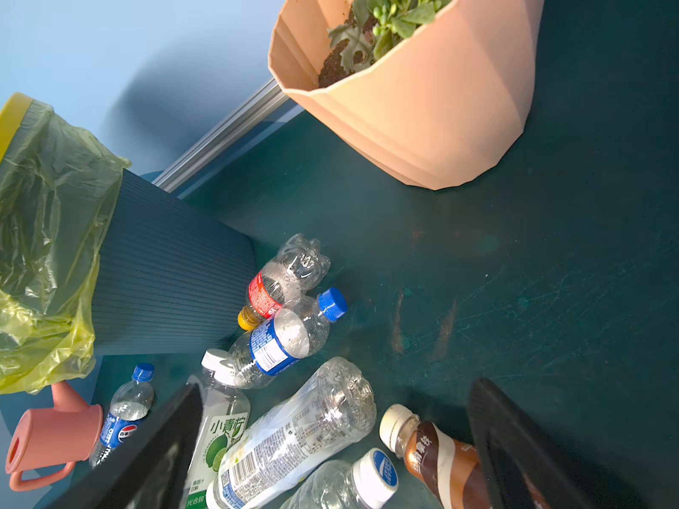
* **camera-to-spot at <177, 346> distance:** 38.9 cm
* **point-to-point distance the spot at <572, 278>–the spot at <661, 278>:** 4.5 cm
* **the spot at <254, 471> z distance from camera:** 27.2 cm
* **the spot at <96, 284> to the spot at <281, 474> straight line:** 23.9 cm
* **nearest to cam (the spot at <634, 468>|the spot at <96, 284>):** the spot at <634, 468>
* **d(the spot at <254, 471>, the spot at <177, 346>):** 19.8 cm
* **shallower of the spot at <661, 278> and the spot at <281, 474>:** the spot at <661, 278>
